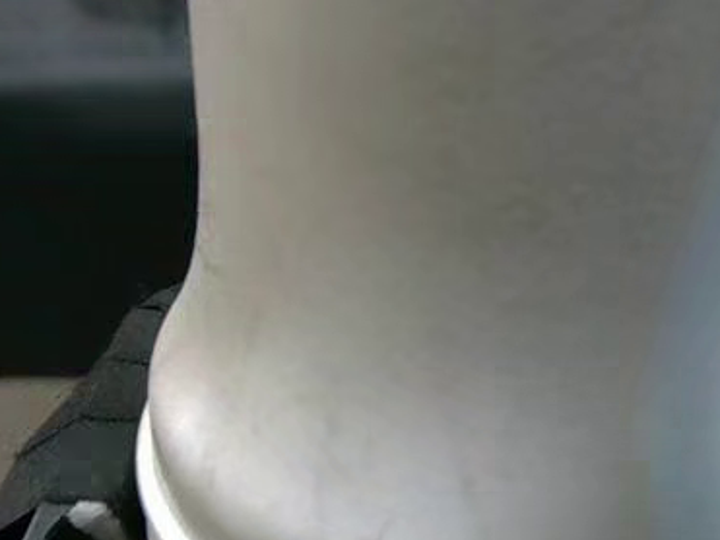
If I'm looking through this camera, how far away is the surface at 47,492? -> It's 0.063 meters away.
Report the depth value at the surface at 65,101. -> I'd say 0.182 meters.
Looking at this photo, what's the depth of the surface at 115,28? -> Roughly 0.200 meters from the viewpoint.
